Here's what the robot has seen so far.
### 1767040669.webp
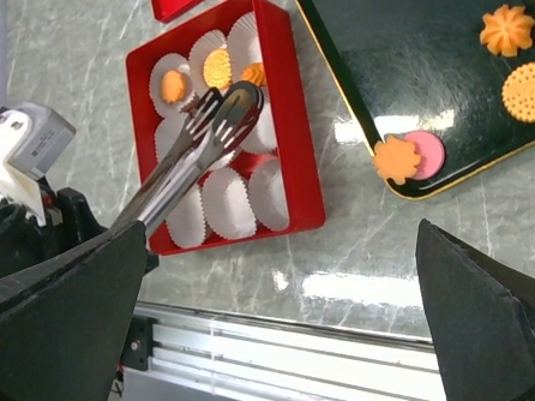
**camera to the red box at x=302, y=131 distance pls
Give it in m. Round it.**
Approx. 0.48 m.

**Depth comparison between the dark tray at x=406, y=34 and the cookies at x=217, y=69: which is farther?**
The cookies.

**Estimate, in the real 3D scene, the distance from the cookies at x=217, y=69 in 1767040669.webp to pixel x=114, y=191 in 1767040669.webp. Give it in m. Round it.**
Approx. 0.25 m.

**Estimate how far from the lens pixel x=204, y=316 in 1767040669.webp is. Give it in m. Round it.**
Approx. 0.59 m.

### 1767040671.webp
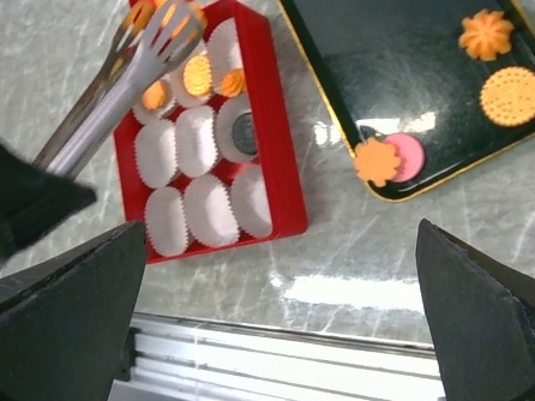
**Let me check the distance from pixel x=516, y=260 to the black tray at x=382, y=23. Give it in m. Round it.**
Approx. 0.25 m.

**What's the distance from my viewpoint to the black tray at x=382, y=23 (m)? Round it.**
Approx. 0.44 m.

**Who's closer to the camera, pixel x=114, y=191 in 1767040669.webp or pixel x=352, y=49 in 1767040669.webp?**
Pixel x=352, y=49 in 1767040669.webp.

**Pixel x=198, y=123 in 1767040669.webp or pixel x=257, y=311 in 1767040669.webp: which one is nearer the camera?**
Pixel x=198, y=123 in 1767040669.webp.

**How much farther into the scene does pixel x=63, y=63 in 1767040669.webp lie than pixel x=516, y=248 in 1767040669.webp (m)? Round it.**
Approx. 0.37 m.

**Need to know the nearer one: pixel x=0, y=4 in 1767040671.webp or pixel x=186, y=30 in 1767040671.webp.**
Pixel x=186, y=30 in 1767040671.webp.

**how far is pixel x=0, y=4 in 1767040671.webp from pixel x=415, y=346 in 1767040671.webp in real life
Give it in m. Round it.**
Approx. 0.84 m.

